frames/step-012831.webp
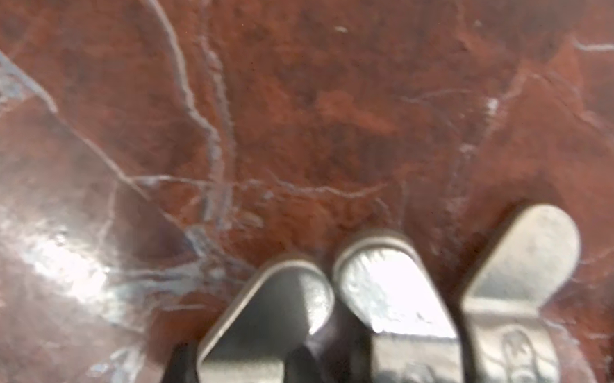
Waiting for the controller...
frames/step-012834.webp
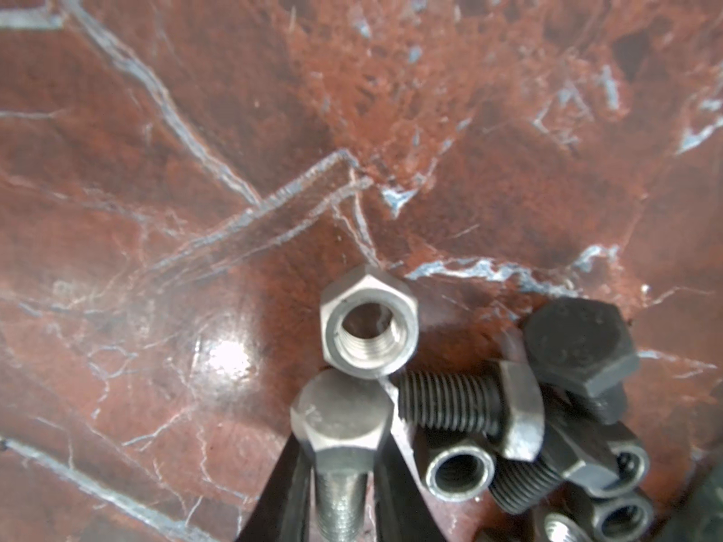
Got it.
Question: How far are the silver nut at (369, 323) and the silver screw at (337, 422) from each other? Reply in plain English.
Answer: Close to 2.5 cm.

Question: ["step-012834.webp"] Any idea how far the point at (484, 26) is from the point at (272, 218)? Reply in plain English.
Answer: It comes to 6.2 cm.

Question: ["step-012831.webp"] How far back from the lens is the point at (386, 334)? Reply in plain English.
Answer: Approximately 9.0 cm.

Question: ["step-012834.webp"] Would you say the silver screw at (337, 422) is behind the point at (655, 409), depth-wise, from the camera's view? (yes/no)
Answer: No

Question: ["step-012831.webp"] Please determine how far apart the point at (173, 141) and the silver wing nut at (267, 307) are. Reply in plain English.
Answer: That's roughly 3.4 cm.

